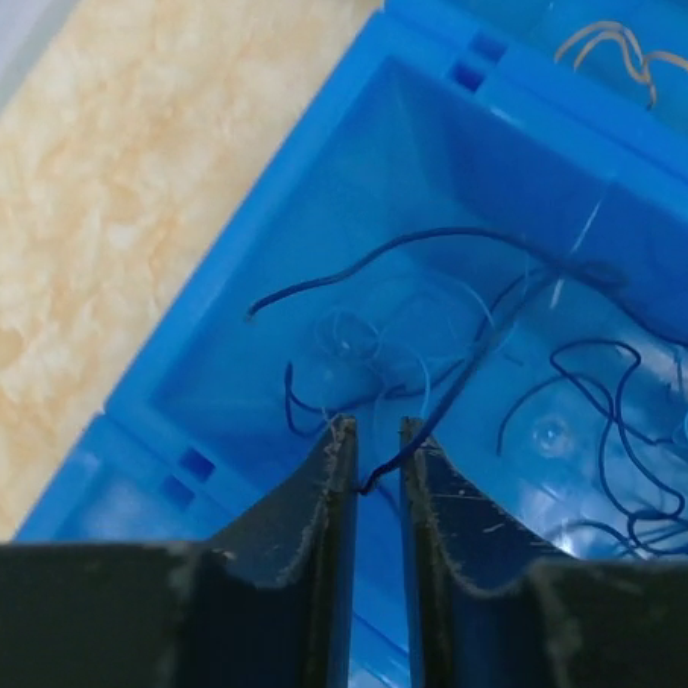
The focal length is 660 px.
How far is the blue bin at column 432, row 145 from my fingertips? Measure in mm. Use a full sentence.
The blue bin at column 432, row 145 lies roughly 137 mm from the fingertips.

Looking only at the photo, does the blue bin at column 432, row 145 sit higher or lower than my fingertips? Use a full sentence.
In the photo, the blue bin at column 432, row 145 appears higher than the fingertips.

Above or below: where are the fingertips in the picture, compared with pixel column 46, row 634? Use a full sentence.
The fingertips appear above pixel column 46, row 634 in the picture.

